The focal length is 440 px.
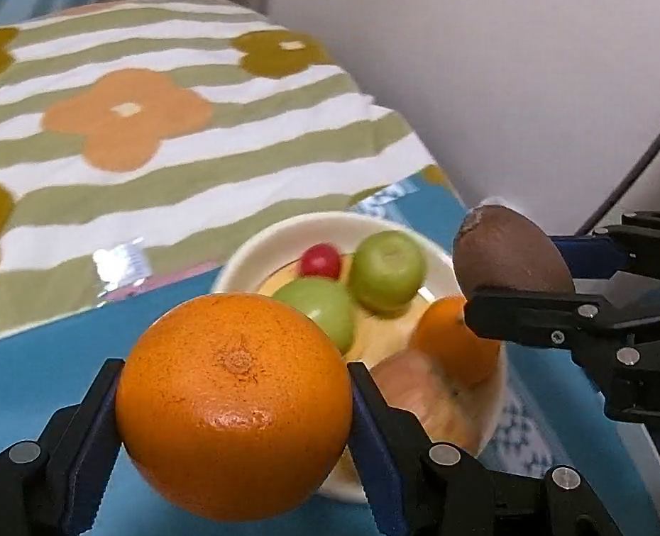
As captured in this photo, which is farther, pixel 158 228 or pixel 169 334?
pixel 158 228

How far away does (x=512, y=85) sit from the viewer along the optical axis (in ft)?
2.541

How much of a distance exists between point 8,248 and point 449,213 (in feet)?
1.674

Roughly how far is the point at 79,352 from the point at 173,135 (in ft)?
1.659

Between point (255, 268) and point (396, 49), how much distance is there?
879mm

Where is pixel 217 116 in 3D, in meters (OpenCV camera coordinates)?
(-0.187, -0.263, 0.705)

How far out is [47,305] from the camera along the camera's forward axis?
1.369 ft

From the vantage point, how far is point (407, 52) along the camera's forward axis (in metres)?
0.938

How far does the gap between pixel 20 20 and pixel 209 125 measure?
3.067ft

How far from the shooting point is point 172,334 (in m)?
0.090

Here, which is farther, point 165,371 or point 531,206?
point 531,206

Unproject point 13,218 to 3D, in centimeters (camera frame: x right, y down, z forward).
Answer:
(-41.4, -6.7, 46.7)

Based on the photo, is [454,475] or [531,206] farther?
[531,206]

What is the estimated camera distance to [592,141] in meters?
0.687

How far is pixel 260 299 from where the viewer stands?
105mm

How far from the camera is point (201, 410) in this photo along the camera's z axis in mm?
78

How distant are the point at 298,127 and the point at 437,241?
1.426 feet

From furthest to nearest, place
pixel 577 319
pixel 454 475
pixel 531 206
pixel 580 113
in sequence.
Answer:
pixel 531 206, pixel 580 113, pixel 577 319, pixel 454 475

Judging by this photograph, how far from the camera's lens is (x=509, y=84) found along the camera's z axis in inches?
30.58

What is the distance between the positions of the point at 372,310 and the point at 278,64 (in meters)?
0.706

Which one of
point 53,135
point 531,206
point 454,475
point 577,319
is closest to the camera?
point 454,475

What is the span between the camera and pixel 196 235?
55.3 centimetres

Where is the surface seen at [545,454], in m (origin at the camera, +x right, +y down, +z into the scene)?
(0.172, 0.139, 0.285)
